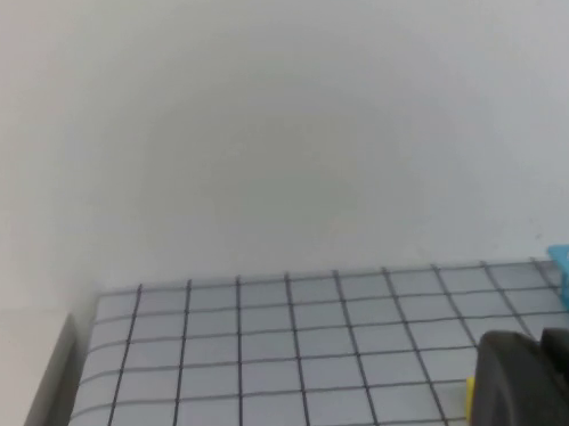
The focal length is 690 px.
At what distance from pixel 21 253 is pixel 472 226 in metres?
0.447

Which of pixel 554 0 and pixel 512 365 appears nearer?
pixel 512 365

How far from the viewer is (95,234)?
677 mm

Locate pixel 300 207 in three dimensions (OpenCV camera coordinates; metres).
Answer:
(0.016, -0.005, 0.674)

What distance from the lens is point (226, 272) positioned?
0.705 m

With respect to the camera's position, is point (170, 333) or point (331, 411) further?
point (170, 333)

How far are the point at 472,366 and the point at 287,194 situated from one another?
0.746 ft

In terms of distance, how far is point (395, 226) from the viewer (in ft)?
2.258

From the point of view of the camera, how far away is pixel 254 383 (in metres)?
0.560

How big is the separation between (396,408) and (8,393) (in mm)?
328

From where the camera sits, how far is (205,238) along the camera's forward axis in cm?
68.5

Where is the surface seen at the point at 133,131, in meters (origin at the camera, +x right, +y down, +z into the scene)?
(-0.137, -0.075, 0.630)

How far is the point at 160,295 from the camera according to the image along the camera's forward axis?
2.258 ft

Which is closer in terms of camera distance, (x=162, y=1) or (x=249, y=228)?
(x=162, y=1)

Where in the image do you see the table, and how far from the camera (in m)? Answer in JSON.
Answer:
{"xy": [243, 381], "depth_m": 0.564}

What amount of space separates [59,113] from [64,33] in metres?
0.072

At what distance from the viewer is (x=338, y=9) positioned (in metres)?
0.588

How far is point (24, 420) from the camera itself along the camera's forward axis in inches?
22.28
